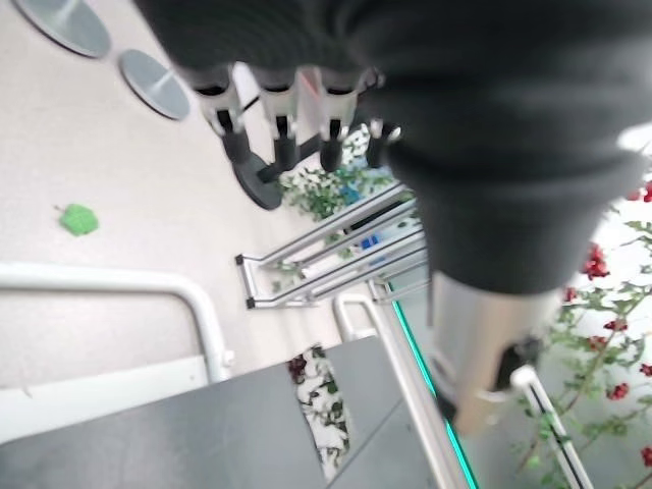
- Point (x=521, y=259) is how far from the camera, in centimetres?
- It's about 6.5 cm away.
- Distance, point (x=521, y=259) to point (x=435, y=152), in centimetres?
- About 2.8 cm.
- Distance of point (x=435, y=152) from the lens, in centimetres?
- 6.4 cm or so.
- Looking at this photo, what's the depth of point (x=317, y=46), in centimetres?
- Depth: 7.4 cm.
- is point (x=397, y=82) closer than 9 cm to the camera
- yes
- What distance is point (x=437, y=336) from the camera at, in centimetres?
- The camera is 9.0 cm from point (x=437, y=336).
